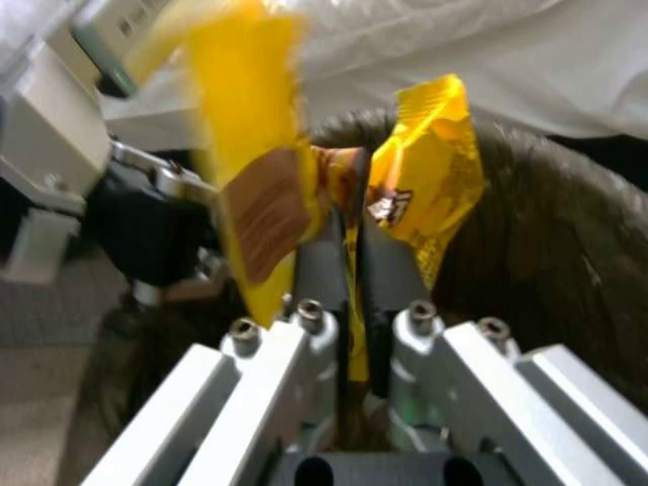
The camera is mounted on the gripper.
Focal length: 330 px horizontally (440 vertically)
Prompt: How far back from the lens is pixel (487, 111)? A rough figure will do.
Response: 51cm.

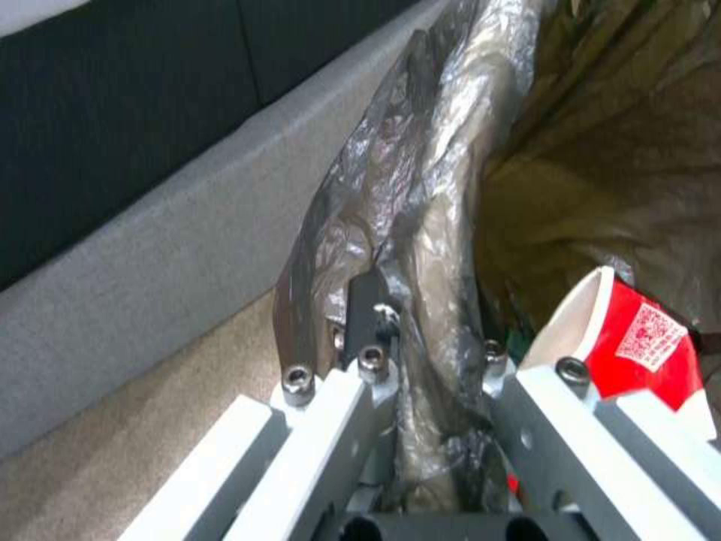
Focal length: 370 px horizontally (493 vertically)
Prompt: How far back from the lens is pixel (270, 56)? A rough figure will do.
Response: 41cm.

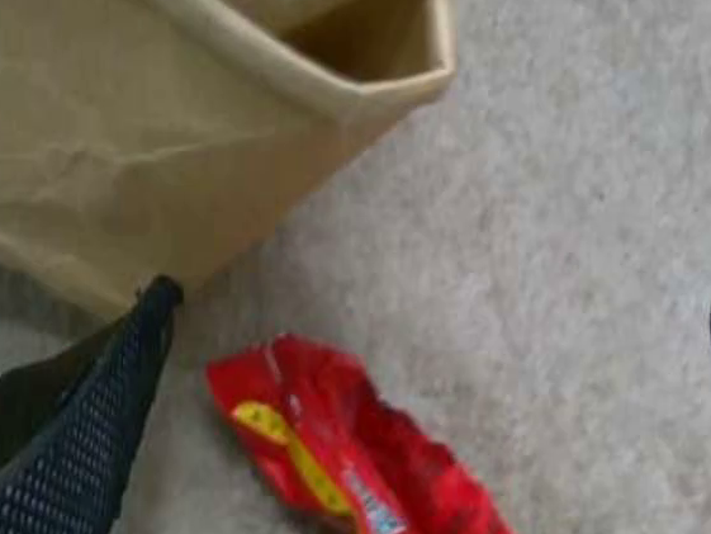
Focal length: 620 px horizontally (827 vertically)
Prompt: How far back from the lens is pixel (635, 178)? A rough figure will do.
Response: 23cm.

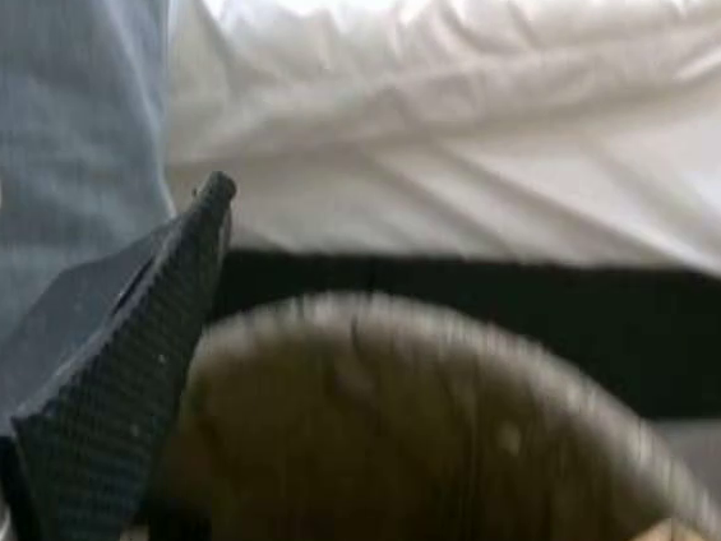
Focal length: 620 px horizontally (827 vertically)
Prompt: How far back from the lens is pixel (115, 33)? A rough figure will do.
Response: 31cm.

